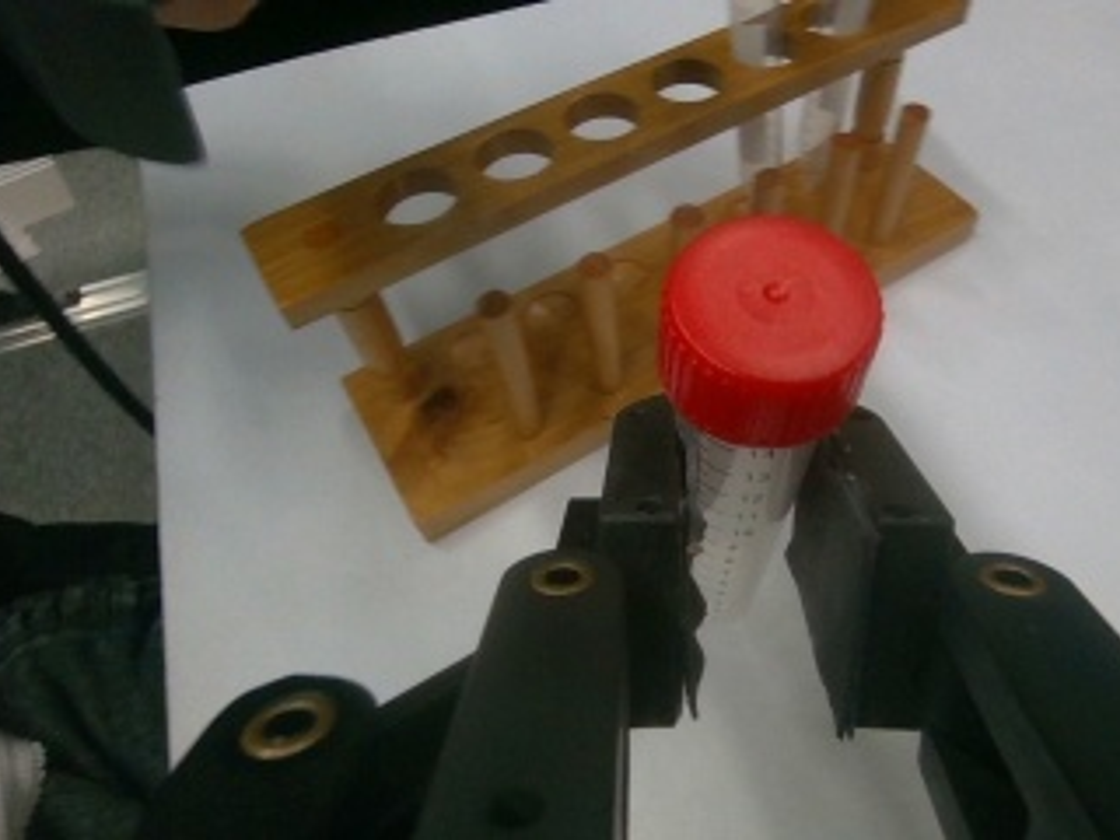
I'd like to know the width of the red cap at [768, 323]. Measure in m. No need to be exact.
Around 0.02 m, I'd say.

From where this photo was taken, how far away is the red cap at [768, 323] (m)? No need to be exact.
That's 0.07 m.

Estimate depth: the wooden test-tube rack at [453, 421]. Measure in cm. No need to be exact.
Somewhere near 25 cm.

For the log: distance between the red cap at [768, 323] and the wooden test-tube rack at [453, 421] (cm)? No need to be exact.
I'd say 20 cm.

